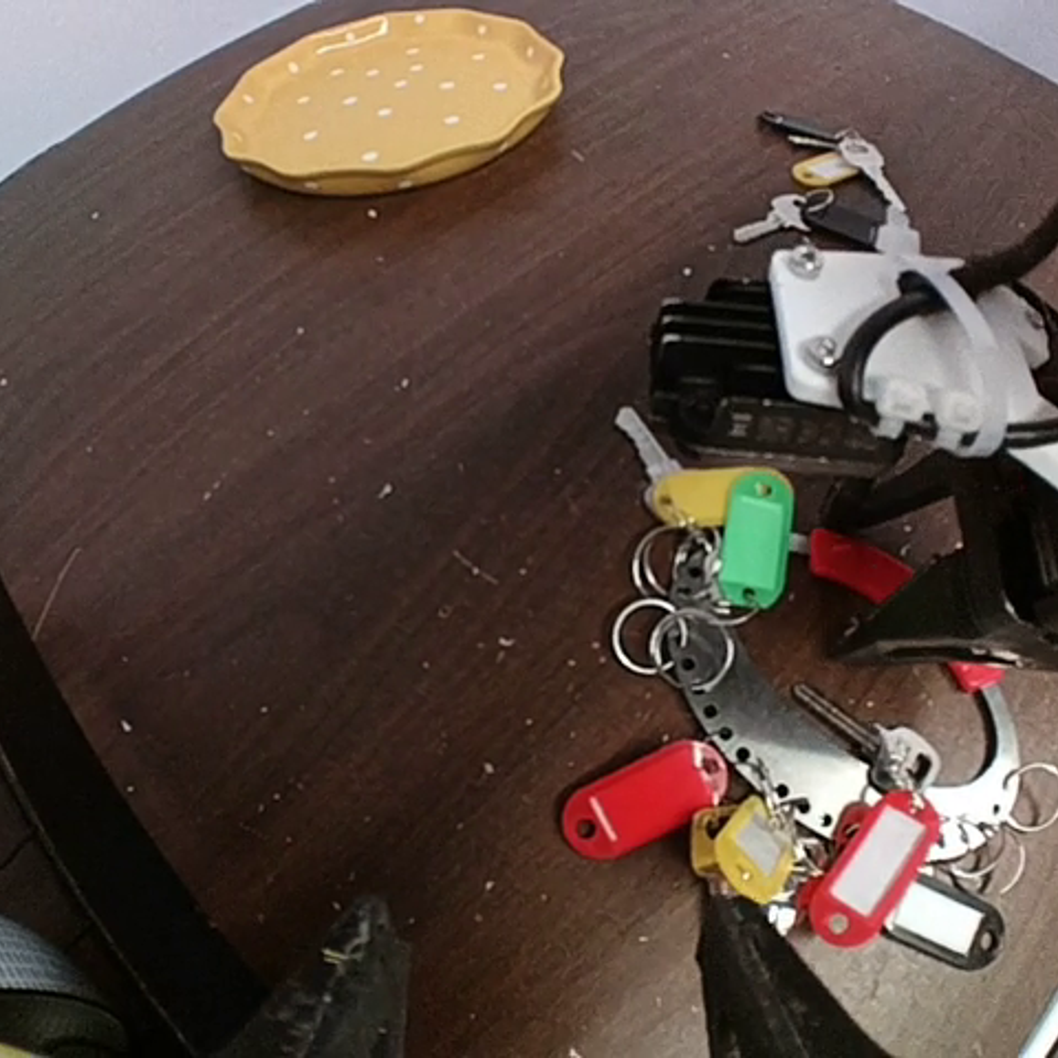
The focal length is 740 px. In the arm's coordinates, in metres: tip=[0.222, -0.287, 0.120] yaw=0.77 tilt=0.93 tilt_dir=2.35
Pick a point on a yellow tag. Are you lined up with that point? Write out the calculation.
Yellow tag: at (752, 843)
Spot straight below the gripper: (559, 926)
Error right in the picture ≈ 0.050 m
Error up in the picture ≈ 0.020 m
Picture right, in the arm's axes = (cos(yaw), sin(yaw)) = (cos(0.77), sin(0.77)) = (0.718, 0.696)
Picture up, in the arm's axes = (-sin(yaw), cos(yaw)) = (-0.696, 0.718)
Move = error right · picture right + error up · picture up = 0.050 · (0.718, 0.696) + 0.020 · (-0.696, 0.718) = (0.022, 0.049) m
New position = tip + move = (0.222, -0.287) + (0.022, 0.049) = (0.244, -0.238) m
Distance to move = √(0.022² + 0.049²) = 0.054 m
Lined up (within 0.02 m)? 0.054 ≥ 0.02, so no
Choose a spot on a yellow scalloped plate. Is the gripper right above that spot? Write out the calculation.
Yellow scalloped plate: at (395, 100)
Spot straight below the gripper: (559, 926)
Error right in the picture ≈ -0.090 m
Error up in the picture ≈ 0.393 m
Picture right, in the arm's axes = (cos(yaw), sin(yaw)) = (cos(0.77), sin(0.77)) = (0.718, 0.696)
Picture up, in the arm's axes = (-sin(yaw), cos(yaw)) = (-0.696, 0.718)
Move = error right · picture right + error up · picture up = -0.090 · (0.718, 0.696) + 0.393 · (-0.696, 0.718) = (-0.338, 0.220) m
New position = tip + move = (0.222, -0.287) + (-0.338, 0.220) = (-0.116, -0.067) m
Distance to move = √((-0.338)² + 0.220²) = 0.403 m
Lined up (within 0.02 m)? 0.403 ≥ 0.02, so no
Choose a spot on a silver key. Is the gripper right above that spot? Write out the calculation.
Silver key: at (785, 210)
Spot straight below the gripper: (559, 926)
Error right in the picture ≈ 0.109 m
Error up in the picture ≈ 0.298 m
Picture right, in the arm's axes = (cos(yaw), sin(yaw)) = (cos(0.77), sin(0.77)) = (0.718, 0.696)
Picture up, in the arm's axes = (-sin(yaw), cos(yaw)) = (-0.696, 0.718)
Move = error right · picture right + error up · picture up = 0.109 · (0.718, 0.696) + 0.298 · (-0.696, 0.718) = (-0.129, 0.290) m
New position = tip + move = (0.222, -0.287) + (-0.129, 0.290) = (0.093, 0.003) m
Distance to move = √((-0.129)² + 0.290²) = 0.317 m
Lined up (within 0.02 m)? 0.317 ≥ 0.02, so no
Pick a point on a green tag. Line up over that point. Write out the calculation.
Green tag: at (761, 497)
Spot straight below the gripper: (559, 926)
Error right in the picture ≈ 0.067 m
Error up in the picture ≈ 0.130 m
Picture right, in the arm's axes = (cos(yaw), sin(yaw)) = (cos(0.77), sin(0.77)) = (0.718, 0.696)
Picture up, in the arm's axes = (-sin(yaw), cos(yaw)) = (-0.696, 0.718)
Move = error right · picture right + error up · picture up = 0.067 · (0.718, 0.696) + 0.130 · (-0.696, 0.718) = (-0.042, 0.140) m
New position = tip + move = (0.222, -0.287) + (-0.042, 0.140) = (0.180, -0.147) m
Distance to move = √((-0.042)² + 0.140²) = 0.146 m
Lined up before the move (within 0.02 m)? 0.146 ≥ 0.02, so no
